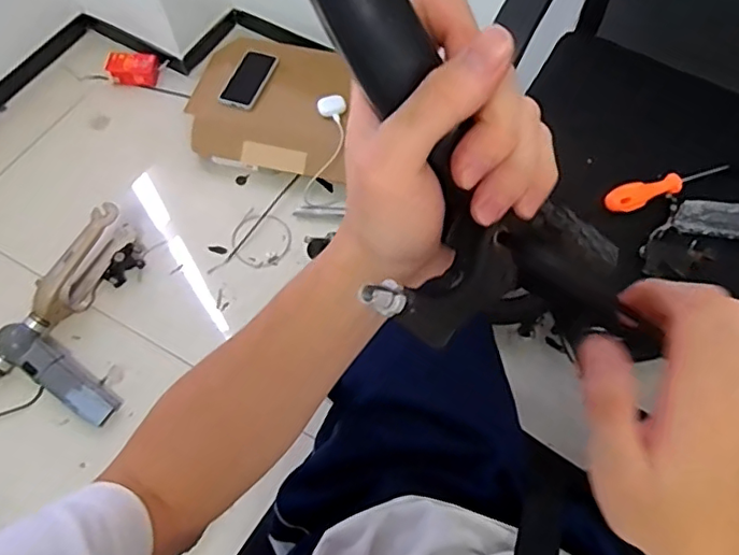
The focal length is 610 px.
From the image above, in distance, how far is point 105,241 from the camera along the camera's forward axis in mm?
1218

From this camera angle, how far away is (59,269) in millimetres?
1102

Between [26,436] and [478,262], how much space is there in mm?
1074

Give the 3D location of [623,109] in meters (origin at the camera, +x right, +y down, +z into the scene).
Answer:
(0.373, -0.247, 0.875)

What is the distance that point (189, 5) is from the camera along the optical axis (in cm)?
139.4

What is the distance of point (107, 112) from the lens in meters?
1.408

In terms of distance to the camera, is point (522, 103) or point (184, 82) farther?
point (184, 82)

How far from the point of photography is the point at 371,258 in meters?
0.256

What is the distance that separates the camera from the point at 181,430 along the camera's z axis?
1.133 ft

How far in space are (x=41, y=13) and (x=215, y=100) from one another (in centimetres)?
48.5

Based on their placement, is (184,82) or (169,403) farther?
(184,82)

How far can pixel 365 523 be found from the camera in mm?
467

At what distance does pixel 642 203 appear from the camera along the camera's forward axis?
2.466 feet

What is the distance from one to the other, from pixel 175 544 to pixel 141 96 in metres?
1.290

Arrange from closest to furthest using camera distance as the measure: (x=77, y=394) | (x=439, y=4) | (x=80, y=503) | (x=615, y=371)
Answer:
(x=439, y=4)
(x=615, y=371)
(x=80, y=503)
(x=77, y=394)

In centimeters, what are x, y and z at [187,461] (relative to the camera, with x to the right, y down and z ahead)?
(-10.1, 10.2, 34.6)

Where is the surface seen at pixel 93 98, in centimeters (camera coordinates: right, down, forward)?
(-64.5, -42.1, 143.2)

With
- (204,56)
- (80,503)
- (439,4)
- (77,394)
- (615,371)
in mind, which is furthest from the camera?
(204,56)

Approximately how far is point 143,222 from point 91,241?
0.133 meters

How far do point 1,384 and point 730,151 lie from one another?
48.36 inches

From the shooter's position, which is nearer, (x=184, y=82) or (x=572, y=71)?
(x=572, y=71)

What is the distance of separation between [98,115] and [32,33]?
240mm

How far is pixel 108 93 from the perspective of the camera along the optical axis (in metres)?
1.440
